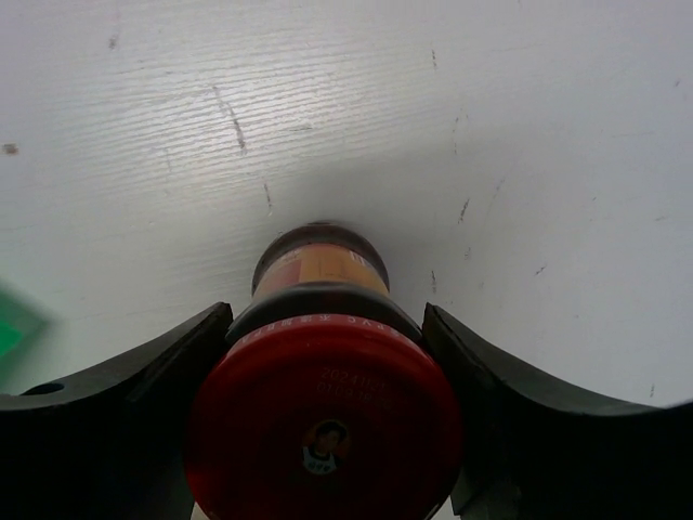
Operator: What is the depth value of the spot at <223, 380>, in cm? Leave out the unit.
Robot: 9.0
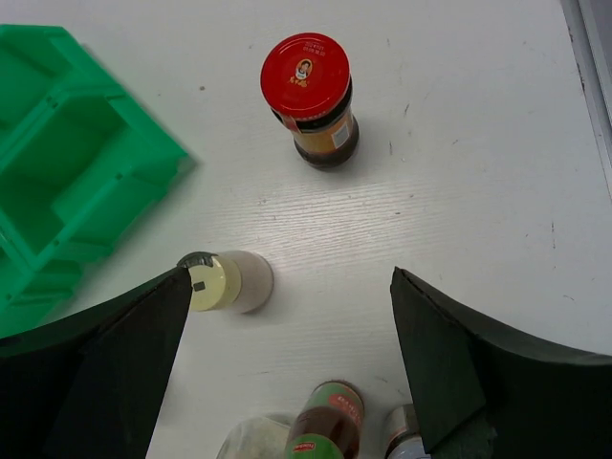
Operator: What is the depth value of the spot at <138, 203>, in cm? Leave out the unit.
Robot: 40.9
